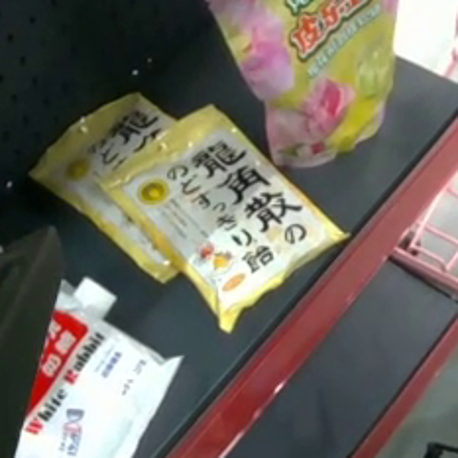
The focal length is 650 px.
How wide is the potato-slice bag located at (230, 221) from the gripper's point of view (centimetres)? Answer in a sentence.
The span of the potato-slice bag located at (230, 221) from edge to edge is 11.9 cm.
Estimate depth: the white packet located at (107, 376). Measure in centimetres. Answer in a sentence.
The white packet located at (107, 376) has a depth from the camera of 48.0 cm.
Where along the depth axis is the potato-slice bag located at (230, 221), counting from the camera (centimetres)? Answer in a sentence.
The potato-slice bag located at (230, 221) appears at a camera distance of 53.4 cm.
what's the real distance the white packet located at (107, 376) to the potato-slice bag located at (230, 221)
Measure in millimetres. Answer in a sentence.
A straight line from the white packet located at (107, 376) to the potato-slice bag located at (230, 221) would be 159 mm long.
